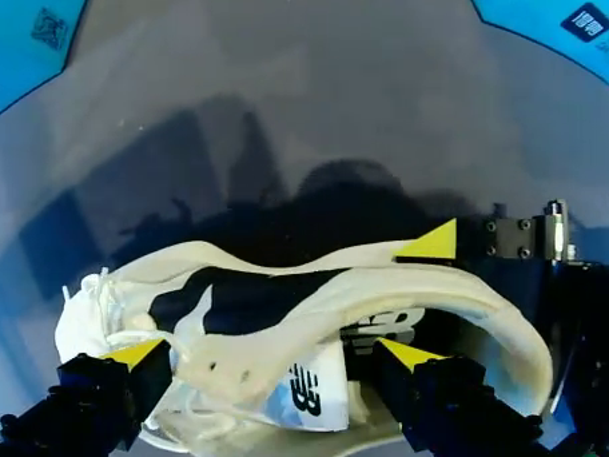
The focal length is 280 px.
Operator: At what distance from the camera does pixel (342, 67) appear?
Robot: around 0.172 m
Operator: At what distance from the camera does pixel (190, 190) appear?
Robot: around 0.179 m
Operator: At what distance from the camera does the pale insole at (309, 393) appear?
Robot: around 0.093 m
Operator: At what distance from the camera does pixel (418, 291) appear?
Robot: around 0.101 m
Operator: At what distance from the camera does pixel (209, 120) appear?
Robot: around 0.176 m
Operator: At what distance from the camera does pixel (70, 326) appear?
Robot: around 0.127 m
